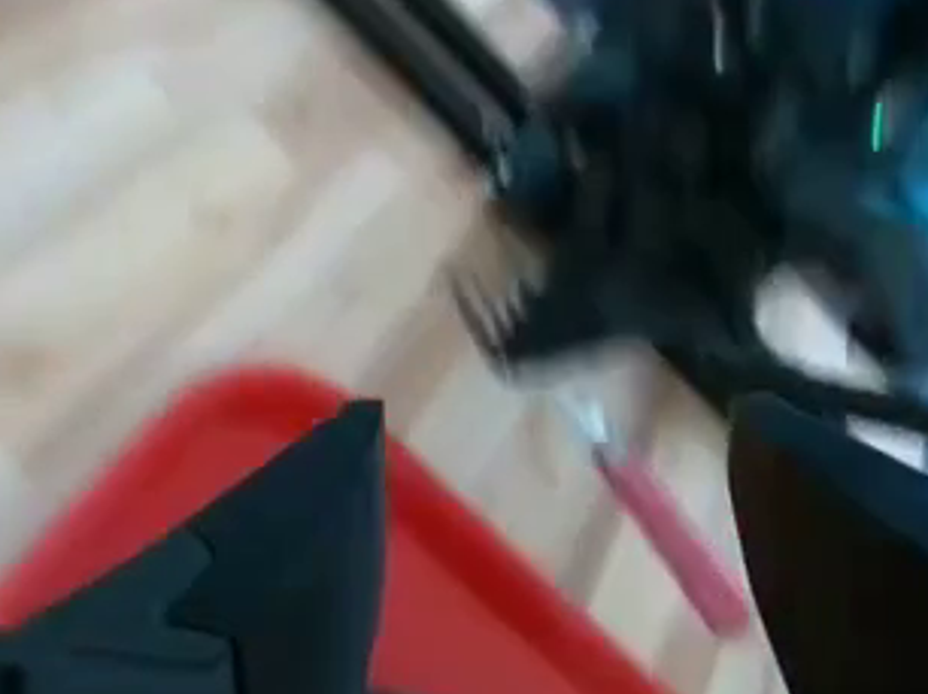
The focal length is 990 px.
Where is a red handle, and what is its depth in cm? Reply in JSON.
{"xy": [711, 589], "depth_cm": 56.3}
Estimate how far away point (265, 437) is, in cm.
43.7
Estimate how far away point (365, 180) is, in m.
0.55
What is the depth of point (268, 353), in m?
0.46
